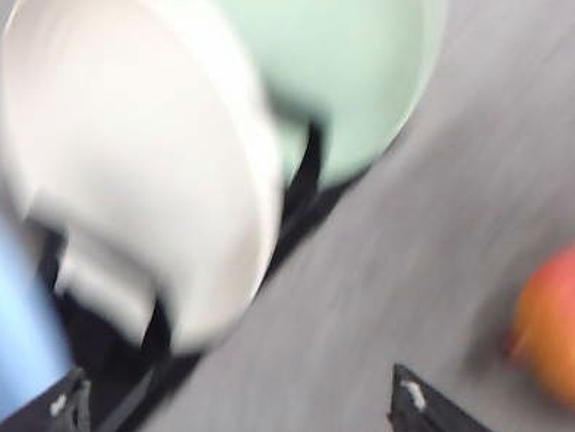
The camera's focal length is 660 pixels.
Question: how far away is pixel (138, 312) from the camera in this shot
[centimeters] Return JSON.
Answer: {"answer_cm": 37.6}

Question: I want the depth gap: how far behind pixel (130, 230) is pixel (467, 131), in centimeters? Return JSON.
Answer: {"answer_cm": 12.9}

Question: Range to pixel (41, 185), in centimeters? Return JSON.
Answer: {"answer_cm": 39.3}

